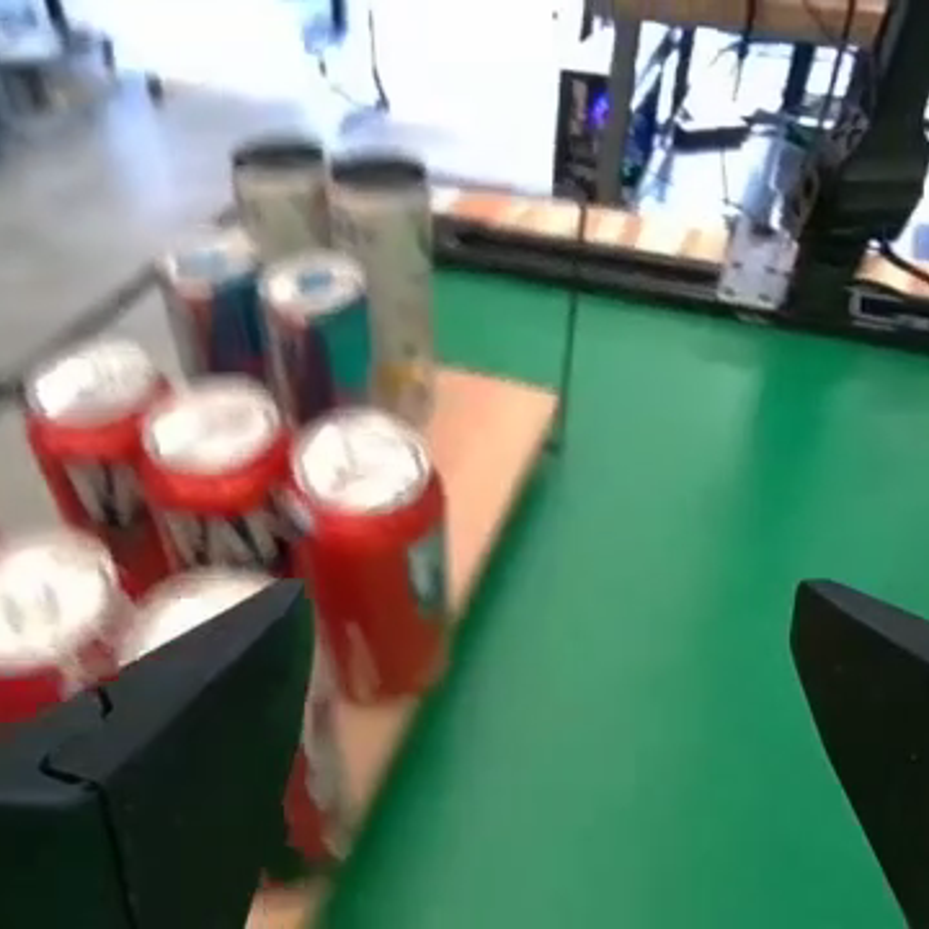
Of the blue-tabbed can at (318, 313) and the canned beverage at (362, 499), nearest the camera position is the canned beverage.
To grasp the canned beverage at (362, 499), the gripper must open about six centimetres.
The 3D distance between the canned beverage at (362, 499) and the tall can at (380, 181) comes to twenty-three centimetres.
